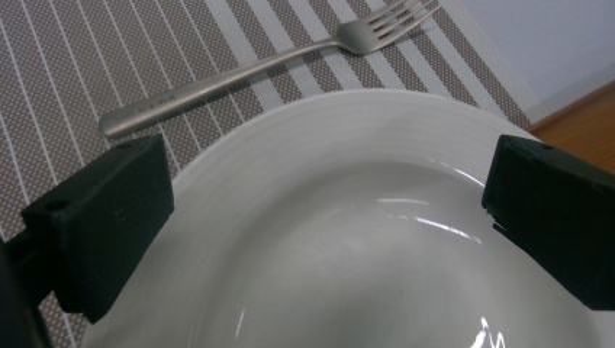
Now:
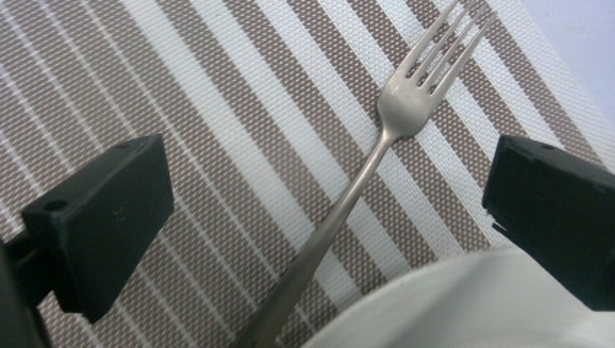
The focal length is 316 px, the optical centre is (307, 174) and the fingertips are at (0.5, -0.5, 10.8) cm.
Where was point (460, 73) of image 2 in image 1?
[409, 32]
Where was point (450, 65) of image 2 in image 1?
[401, 26]
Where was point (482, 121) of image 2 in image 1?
[423, 64]
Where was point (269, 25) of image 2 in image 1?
out of view
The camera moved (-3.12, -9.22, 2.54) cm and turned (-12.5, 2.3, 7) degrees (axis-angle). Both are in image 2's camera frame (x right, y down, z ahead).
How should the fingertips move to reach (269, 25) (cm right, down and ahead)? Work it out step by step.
Same point in image 1: out of view, so can't triangulate
Estimated depth ~ 12.7 cm
Right of the camera = (x - centre x) * depth / focal length = (269 - 307) * 12.7 / 316 = -1.5 cm
Down from the camera = (y - centre y) * depth / focal length = (25 - 174) * 12.7 / 316 = -6.0 cm
Offset = (right, down, depth) - fingertips = (-1.5, -6.0, 12.7) - (0.5, -0.5, 10.8) = (-2.0, -5.5, 1.9) cm
Would the fingertips close on that exact spot? no
